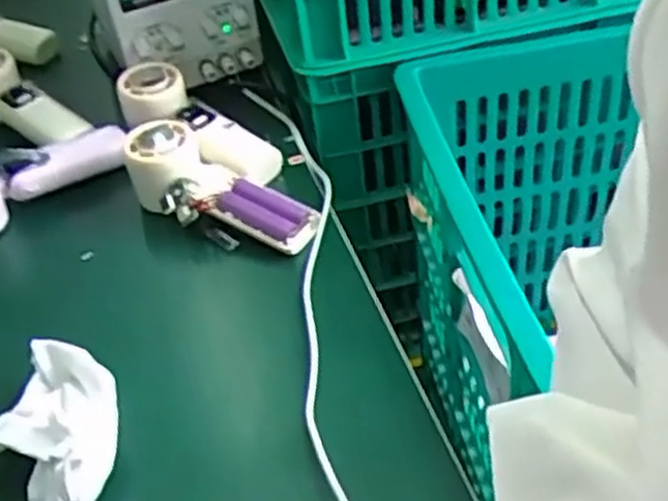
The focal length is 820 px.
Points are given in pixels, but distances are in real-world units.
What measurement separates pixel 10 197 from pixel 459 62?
38.6cm

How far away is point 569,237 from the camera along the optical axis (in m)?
0.838

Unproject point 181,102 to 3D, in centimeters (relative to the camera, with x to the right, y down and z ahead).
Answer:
(-13.2, -12.8, 70.8)

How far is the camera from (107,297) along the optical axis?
24.70 inches

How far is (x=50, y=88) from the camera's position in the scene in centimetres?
78.7

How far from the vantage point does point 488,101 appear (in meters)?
0.715

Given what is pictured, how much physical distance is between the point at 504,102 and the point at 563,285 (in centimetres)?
44.4

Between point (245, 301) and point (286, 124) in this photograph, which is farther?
point (286, 124)

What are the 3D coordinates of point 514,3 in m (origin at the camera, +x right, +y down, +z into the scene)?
(0.156, -0.214, 0.707)

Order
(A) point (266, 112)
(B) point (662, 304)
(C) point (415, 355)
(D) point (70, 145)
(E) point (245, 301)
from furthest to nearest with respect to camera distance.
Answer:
(C) point (415, 355), (A) point (266, 112), (D) point (70, 145), (E) point (245, 301), (B) point (662, 304)

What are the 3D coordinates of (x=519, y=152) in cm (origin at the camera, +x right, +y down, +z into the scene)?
(17.3, -9.1, 76.3)

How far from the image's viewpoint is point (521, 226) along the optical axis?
0.823 meters

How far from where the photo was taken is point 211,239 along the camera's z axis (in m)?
0.623

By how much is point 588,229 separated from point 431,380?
23.3cm

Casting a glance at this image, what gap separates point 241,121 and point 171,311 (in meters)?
0.174

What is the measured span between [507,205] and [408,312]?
0.182 m

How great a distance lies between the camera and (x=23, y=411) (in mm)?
471

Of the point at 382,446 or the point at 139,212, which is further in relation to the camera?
the point at 139,212

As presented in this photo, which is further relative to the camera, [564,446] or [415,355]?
[415,355]

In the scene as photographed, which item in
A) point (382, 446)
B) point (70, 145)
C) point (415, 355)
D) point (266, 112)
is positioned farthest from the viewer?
point (415, 355)

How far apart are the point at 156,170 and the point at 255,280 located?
113mm

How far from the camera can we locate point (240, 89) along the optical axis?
2.500 ft

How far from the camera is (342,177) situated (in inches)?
30.58
